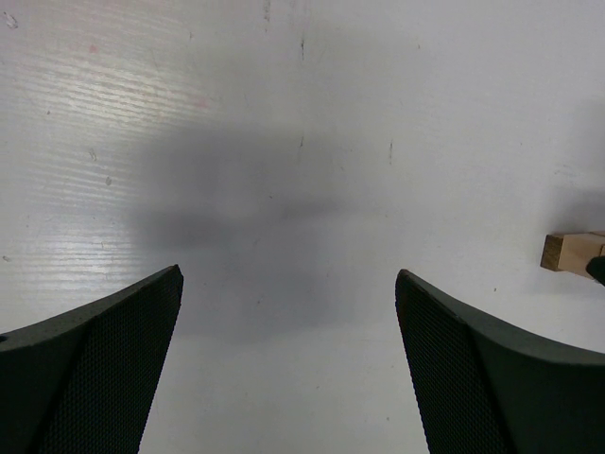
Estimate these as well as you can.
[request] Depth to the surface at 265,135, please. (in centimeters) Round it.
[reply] about 22 cm
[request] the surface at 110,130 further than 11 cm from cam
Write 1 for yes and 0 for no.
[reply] 1
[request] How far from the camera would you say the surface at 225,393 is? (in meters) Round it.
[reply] about 0.25 m
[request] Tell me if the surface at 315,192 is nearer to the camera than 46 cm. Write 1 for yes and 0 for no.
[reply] 1
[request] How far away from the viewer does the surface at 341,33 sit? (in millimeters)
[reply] about 221 mm
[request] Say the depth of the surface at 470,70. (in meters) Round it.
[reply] about 0.26 m
